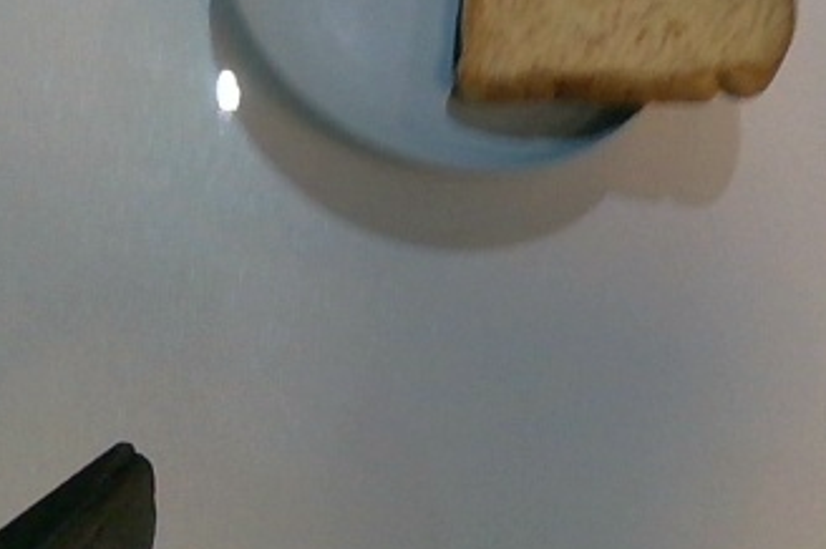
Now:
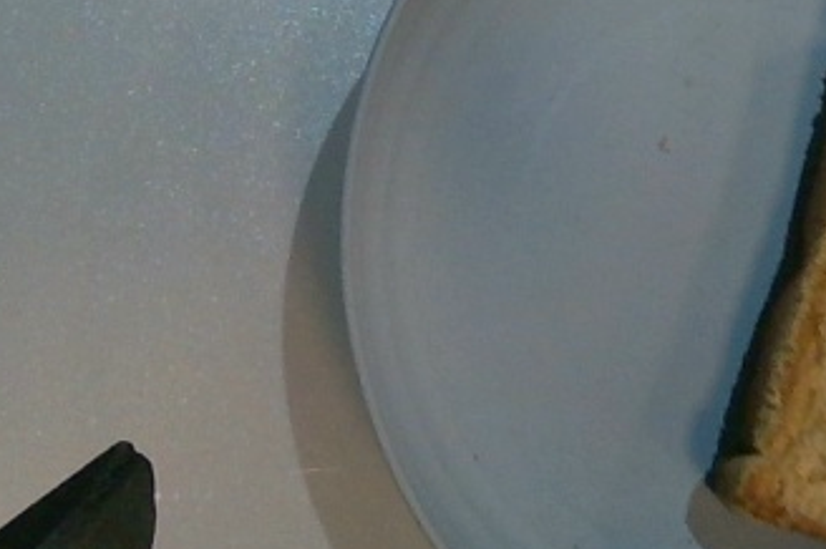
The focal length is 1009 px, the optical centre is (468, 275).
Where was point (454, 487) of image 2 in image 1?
[320, 106]
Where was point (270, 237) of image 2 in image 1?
[200, 21]
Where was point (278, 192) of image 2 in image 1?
[198, 1]
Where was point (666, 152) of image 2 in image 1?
out of view
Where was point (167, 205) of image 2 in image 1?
[145, 14]
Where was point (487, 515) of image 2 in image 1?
[341, 118]
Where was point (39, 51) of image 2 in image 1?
out of view
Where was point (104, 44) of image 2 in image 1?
out of view
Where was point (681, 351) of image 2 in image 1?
[422, 37]
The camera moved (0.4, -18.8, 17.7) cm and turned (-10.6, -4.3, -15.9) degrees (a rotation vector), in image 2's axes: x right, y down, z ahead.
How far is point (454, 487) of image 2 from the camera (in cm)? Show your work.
In image 1: (320, 106)
Lens distortion: small
With the camera's turn undone = (320, 106) rotated by (10.6, 4.3, 15.9) degrees = (471, -116)
Disparity in y = -116 - 487 = -603 px
Pixels from centre = -116 - 275 = -391 px
Depth = (focal length * move down - pixels from centre * move ahead) / disparity = (1009 * (-18.8) - (-391) * 17.7) / (-603) = (-18969.2 - (-6920.7)) / (-603) = -12048.5 / (-603) = 20.0 cm
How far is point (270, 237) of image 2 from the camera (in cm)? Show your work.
In image 1: (200, 21)
Lens distortion: small
With the camera's turn undone = (200, 21) rotated by (10.6, 4.3, 15.9) degrees = (373, -241)
Disparity in y = -241 - 237 = -478 px
Pixels from centre = -241 - 275 = -516 px
Depth = (focal length * move down - pixels from centre * move ahead) / disparity = (1009 * (-18.8) - (-516) * 17.7) / (-478) = (-18969.2 - (-9133.2)) / (-478) = -9836 / (-478) = 20.6 cm
